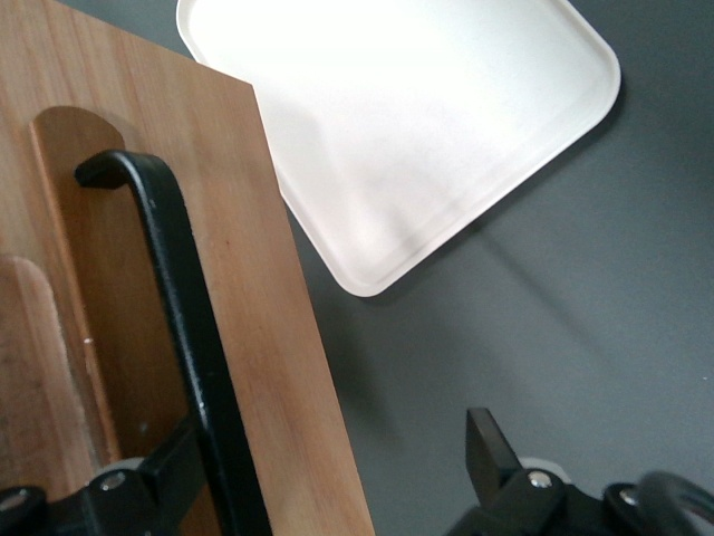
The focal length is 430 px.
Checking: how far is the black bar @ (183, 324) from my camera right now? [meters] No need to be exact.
Approximately 0.12 meters

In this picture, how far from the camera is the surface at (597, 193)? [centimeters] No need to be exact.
Approximately 30 centimeters

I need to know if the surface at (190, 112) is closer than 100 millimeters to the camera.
Nope

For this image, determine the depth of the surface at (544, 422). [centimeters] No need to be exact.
Approximately 34 centimeters

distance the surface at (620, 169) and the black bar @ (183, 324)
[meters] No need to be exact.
Approximately 0.30 meters

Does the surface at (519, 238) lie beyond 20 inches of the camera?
Nope

